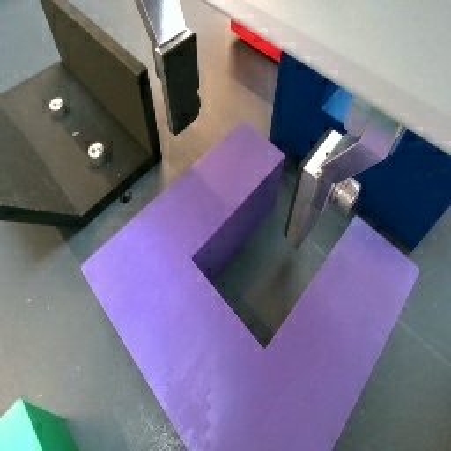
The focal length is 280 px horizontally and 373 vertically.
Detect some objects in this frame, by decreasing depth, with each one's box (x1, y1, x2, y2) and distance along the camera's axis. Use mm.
red block: [231, 21, 282, 62]; 231 mm
black metal bracket: [0, 0, 160, 226]; 182 mm
blue block: [270, 53, 451, 250]; 138 mm
purple U-shaped block: [83, 125, 418, 451]; 94 mm

